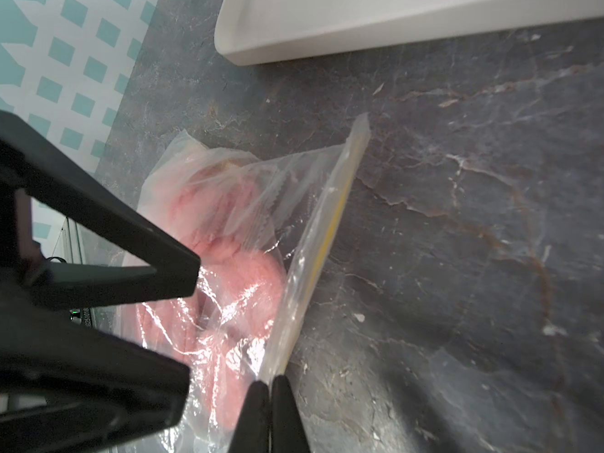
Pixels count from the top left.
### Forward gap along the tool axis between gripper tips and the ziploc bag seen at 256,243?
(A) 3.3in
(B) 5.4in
A

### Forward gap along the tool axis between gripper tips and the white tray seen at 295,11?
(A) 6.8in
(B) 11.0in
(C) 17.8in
A

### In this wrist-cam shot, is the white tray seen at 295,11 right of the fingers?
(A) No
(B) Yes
B

